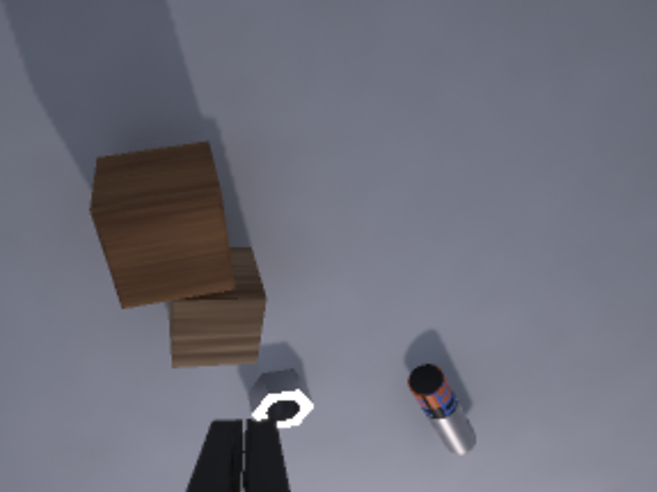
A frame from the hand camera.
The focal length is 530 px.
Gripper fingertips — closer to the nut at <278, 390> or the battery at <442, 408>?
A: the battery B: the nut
B
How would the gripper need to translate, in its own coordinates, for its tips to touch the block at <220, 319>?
10mm to the left, 1mm up, 52mm forward
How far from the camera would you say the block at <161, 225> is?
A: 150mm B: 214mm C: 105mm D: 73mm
A
